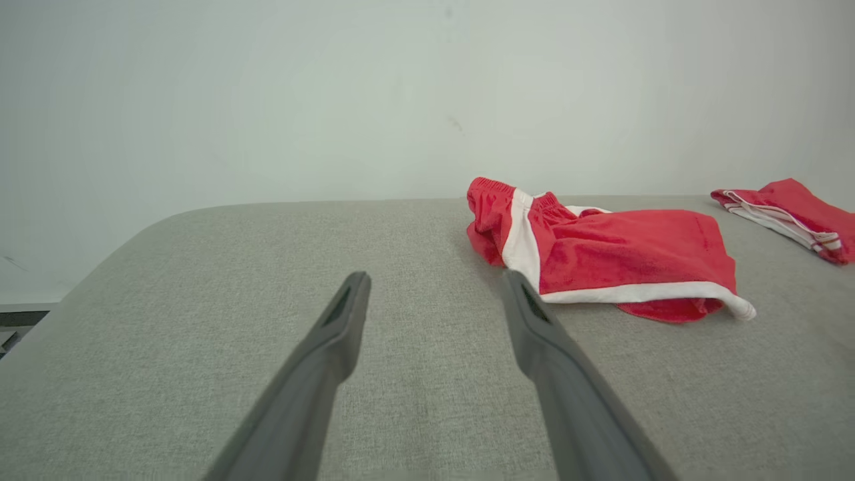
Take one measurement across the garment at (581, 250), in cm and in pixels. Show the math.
Real span: about 23.5 cm
Opposite edges: (468, 232), (734, 275)
Span in the image = sqrt((734 - 468)^2 + (275 - 232)^2) = 269 px
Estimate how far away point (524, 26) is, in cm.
53.6
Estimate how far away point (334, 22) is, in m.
0.50
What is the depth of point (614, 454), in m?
0.05
